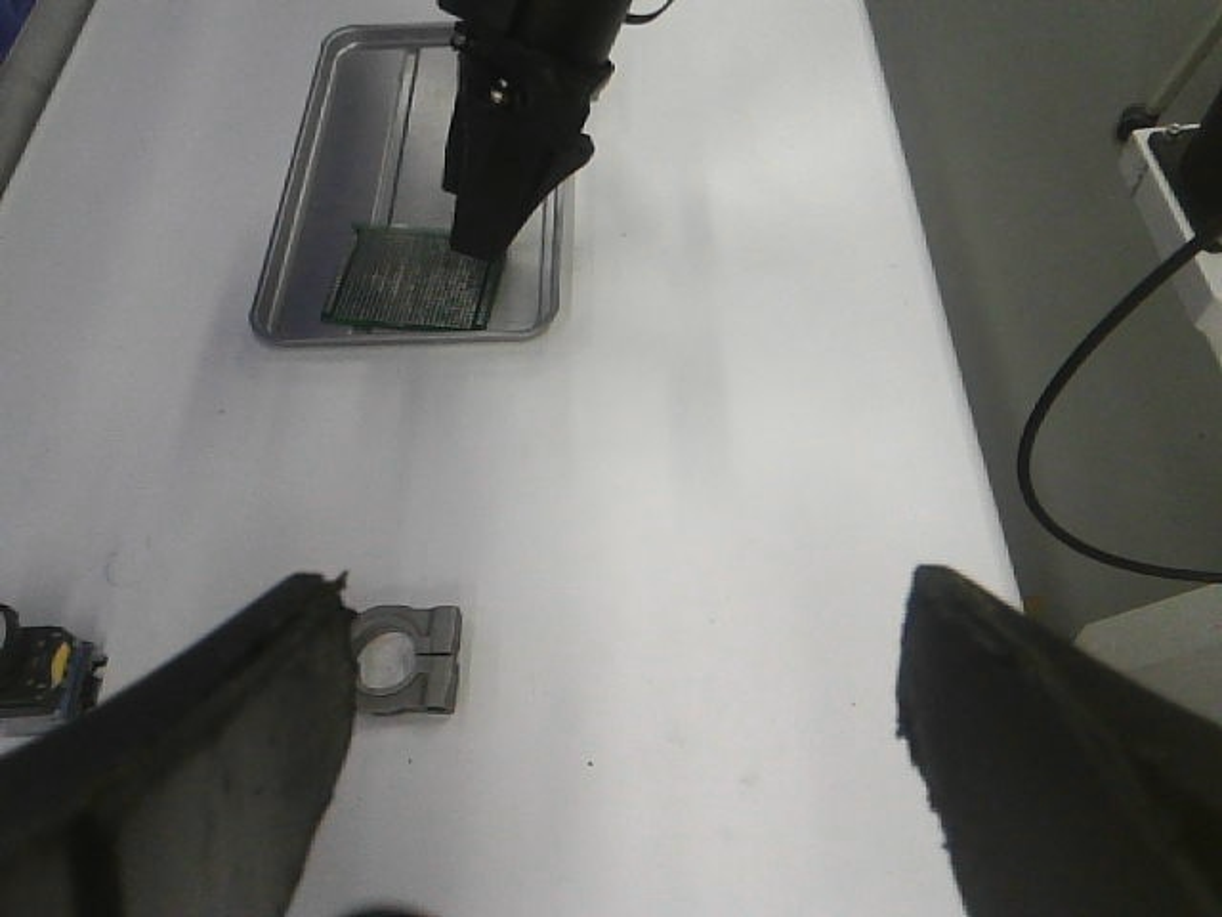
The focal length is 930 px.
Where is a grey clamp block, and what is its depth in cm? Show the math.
Pixel: (405, 648)
Edges: (406, 606), (406, 711)
Size in the image = 711 - 606 = 105 px
Real size: about 3.9 cm
Distance from the camera = focal length * real size / size in the image = 930 * 3.9 / 105 = 34.5 cm
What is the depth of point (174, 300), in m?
0.466
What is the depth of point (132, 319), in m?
0.461
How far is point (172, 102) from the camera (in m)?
0.548
